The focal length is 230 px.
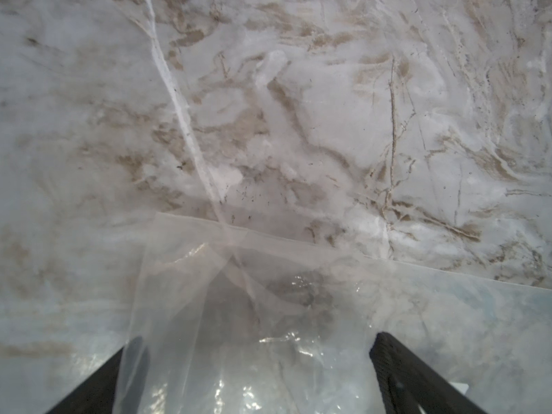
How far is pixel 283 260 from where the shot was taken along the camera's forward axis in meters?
0.133

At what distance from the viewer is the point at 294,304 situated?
0.429 feet

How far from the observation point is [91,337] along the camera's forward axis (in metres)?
0.099

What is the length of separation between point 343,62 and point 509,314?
20.8 cm

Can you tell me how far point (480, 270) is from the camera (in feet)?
0.582

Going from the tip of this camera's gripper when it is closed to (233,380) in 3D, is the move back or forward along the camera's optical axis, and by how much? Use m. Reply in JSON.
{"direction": "forward", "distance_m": 0.023}

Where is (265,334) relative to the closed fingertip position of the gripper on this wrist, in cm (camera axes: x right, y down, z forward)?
(0.2, 0.9, 3.2)

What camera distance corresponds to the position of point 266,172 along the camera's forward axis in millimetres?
138

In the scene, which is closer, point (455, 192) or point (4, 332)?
point (4, 332)

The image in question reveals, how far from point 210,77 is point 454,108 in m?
0.184

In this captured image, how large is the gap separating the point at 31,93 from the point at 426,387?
0.637 feet

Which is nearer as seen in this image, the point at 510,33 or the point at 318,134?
the point at 318,134

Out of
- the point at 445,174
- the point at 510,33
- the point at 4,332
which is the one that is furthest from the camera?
the point at 510,33

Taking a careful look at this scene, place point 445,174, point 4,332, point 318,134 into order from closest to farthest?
1. point 4,332
2. point 318,134
3. point 445,174

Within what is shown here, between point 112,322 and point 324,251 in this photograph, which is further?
point 324,251

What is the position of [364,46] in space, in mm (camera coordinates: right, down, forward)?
(62, -106, 175)

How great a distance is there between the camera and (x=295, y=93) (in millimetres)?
152

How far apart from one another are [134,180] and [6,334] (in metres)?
0.081

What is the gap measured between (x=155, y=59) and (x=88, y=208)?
83mm

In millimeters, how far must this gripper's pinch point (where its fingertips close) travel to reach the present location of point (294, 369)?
48

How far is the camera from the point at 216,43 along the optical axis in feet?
0.460

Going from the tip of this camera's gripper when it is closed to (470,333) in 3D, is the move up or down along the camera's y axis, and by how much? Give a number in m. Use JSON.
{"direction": "down", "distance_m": 0.026}

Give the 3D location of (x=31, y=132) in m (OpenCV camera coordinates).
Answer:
(-0.117, -0.033, 0.104)

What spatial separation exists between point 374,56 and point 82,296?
0.224 m

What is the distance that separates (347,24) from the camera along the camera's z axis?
17.4 cm

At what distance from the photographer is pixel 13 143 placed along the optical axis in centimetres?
10.1

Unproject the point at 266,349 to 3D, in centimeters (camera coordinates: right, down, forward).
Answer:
(-0.5, 7.2, 12.2)
